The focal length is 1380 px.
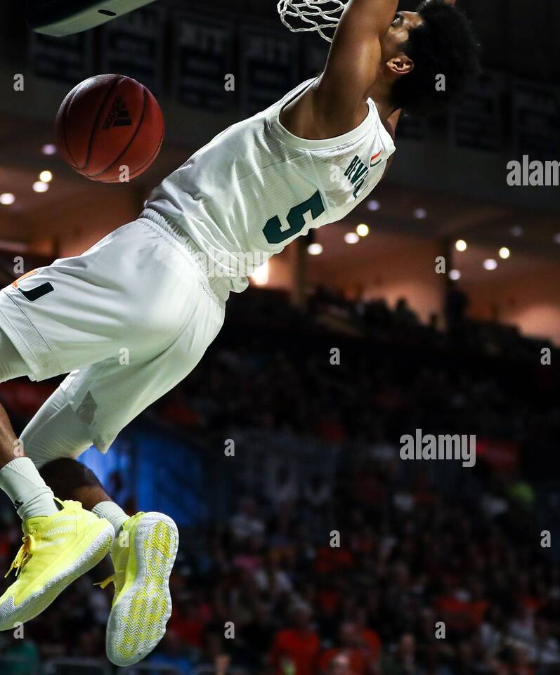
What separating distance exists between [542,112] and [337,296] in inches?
164

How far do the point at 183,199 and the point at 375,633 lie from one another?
27.6 feet

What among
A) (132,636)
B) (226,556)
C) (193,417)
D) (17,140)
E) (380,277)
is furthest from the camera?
(380,277)

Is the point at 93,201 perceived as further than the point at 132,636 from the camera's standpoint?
Yes

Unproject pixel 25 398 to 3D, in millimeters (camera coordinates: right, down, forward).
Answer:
(-2683, 646, 14532)

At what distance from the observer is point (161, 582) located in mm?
3793

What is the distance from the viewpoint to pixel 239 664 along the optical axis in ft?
36.5

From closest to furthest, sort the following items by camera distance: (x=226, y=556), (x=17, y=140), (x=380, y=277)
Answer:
(x=226, y=556) < (x=17, y=140) < (x=380, y=277)

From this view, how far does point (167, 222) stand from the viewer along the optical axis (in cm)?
405

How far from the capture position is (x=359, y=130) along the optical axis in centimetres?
395

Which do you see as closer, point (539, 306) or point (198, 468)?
point (198, 468)

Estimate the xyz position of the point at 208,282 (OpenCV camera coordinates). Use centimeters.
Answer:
(-21, -17, 411)

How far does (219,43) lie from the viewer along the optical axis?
1743 centimetres

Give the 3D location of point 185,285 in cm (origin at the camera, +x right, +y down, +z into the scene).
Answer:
(-27, -15, 399)

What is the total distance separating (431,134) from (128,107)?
16063 millimetres

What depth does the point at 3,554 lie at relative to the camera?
11.5 metres

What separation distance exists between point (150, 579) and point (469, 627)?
9675mm

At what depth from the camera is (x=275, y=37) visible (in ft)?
58.4

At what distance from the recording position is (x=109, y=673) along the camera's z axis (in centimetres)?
988

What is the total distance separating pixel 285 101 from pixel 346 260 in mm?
20337

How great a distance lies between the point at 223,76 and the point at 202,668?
9290 millimetres

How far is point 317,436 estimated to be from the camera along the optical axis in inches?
643

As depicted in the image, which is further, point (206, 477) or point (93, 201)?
point (93, 201)
